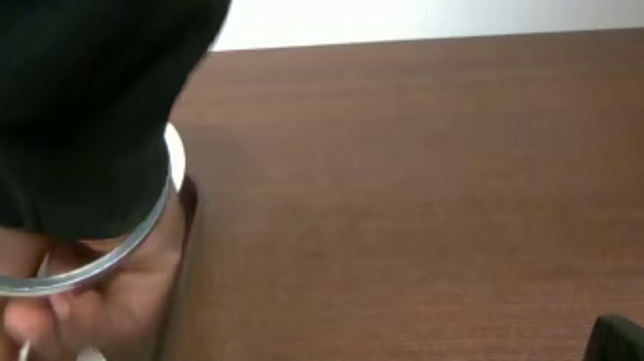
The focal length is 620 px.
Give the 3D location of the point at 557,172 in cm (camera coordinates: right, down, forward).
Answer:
(15.6, -0.6, 42.5)

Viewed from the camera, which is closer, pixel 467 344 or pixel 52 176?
pixel 52 176

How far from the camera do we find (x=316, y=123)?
0.488 m

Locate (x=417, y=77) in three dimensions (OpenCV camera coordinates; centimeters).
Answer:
(8.4, -9.2, 54.9)

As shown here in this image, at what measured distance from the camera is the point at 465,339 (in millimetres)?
315

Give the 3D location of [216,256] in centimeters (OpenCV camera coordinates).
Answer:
(-6.2, 4.4, 36.6)

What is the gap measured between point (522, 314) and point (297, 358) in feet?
0.380

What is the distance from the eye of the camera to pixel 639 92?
1.677ft

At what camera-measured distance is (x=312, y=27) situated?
23.97 inches

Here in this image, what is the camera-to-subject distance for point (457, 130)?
0.473 metres

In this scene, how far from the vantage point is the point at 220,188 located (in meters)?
0.421

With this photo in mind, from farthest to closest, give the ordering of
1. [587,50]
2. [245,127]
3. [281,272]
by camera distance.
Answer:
[587,50], [245,127], [281,272]

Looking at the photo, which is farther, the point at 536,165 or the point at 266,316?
the point at 536,165

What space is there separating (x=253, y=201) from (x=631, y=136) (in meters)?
0.276

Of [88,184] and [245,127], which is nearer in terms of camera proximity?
[88,184]

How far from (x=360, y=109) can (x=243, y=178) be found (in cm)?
12.6

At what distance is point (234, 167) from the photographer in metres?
0.443

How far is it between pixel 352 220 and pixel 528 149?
14.7 centimetres

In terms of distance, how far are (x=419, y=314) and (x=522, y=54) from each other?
13.40 inches

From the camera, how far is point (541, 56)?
1.880ft

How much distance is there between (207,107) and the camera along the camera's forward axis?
1.692ft

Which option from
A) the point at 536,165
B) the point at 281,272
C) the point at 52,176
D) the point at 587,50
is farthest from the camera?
the point at 587,50
